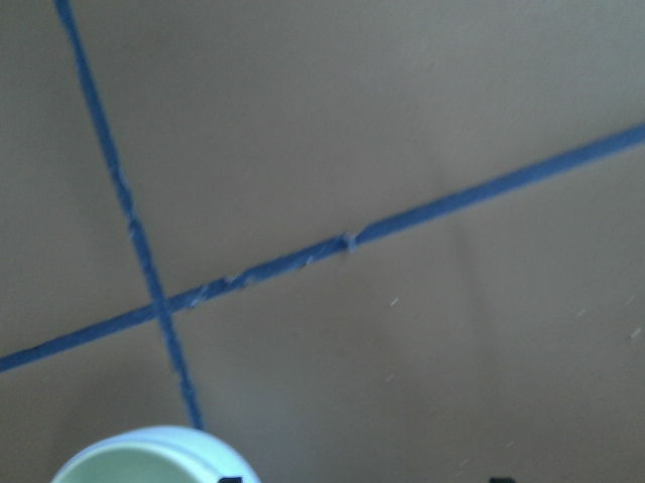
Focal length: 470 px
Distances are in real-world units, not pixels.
Prompt: What is the distance between the spot at <7, 420> and the spot at <277, 165>, measured point to point?
Response: Just about 25.2 cm.

Prompt: what's the real distance the spot at <189, 149> to the spot at <389, 401>
Response: Around 19.4 cm.

Prompt: does the spot at <7, 420> sit closer to the lens than the spot at <483, 137> does
True or false?
Response: False

Prompt: For the log: distance between the spot at <301, 426> and the spot at <483, 137>?
Response: Straight line: 19.9 cm.

Prompt: how far away is the spot at <301, 426> from the camera in this shot
Response: Approximately 28.0 cm.

